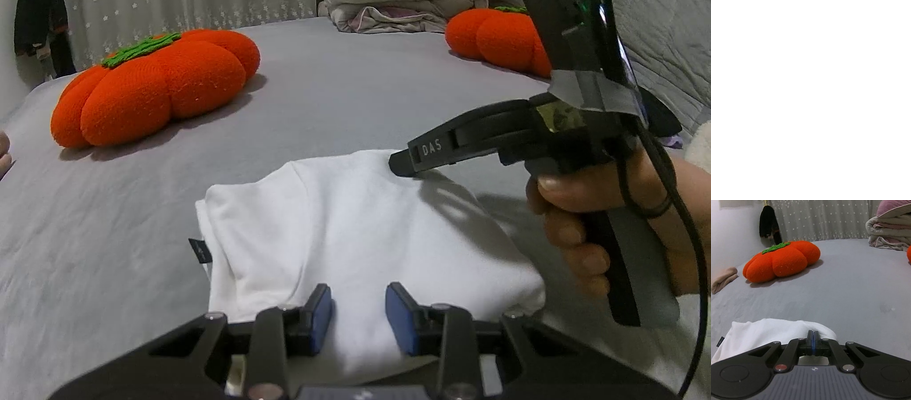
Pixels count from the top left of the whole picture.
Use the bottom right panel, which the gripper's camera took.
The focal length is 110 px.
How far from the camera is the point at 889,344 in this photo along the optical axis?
13.5cm

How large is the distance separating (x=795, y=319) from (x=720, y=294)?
520 mm

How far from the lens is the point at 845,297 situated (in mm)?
252

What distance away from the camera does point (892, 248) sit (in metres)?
0.590

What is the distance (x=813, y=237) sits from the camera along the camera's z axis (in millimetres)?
2146

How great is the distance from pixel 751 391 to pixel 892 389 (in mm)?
62

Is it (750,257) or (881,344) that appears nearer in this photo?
(881,344)

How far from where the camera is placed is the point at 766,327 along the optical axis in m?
0.170

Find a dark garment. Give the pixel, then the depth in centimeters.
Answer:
[769, 229], 200.2 centimeters

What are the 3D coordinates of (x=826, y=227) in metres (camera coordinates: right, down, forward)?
(0.291, -1.426, 1.890)

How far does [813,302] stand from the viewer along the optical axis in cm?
26.0

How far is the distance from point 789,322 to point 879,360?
5.20 inches

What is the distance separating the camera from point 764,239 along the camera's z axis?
223.0 cm

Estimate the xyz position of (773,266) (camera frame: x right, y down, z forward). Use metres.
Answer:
(-0.135, -0.121, 0.384)

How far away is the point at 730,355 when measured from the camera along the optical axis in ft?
0.440

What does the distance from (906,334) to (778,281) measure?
0.409 meters

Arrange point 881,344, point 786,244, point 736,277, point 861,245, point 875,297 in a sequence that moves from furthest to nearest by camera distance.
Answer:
point 861,245 > point 736,277 > point 786,244 > point 875,297 > point 881,344

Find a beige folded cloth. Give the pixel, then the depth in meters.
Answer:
(723, 279), 0.563 meters

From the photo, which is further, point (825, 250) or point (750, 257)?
point (750, 257)
